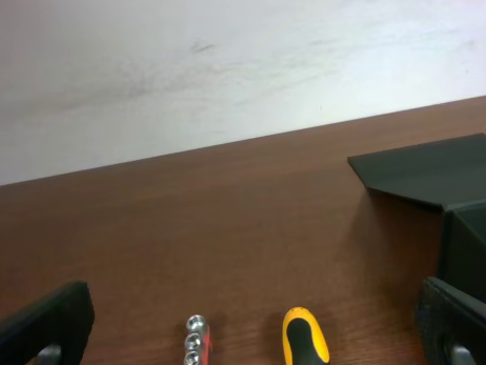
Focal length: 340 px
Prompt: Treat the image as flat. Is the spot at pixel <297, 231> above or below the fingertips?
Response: above

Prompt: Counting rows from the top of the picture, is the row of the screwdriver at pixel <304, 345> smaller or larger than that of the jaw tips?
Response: larger

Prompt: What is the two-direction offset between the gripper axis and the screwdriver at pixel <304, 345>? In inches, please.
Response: right 1.3 inches / down 5.2 inches

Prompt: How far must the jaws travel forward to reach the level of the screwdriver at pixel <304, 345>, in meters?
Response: 0.086 meters

